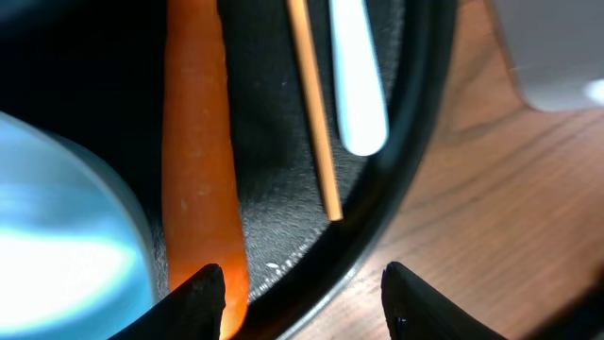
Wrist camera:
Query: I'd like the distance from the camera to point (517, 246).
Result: The z-distance from the camera to point (517, 246) is 184 mm.
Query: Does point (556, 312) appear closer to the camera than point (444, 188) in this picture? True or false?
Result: false
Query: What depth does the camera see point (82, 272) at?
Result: Along the camera's viewing axis, point (82, 272) is 118 mm out.
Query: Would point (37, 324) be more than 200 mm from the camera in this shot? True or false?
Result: false
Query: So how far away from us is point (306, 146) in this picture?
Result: Point (306, 146) lies at roughly 138 mm from the camera.
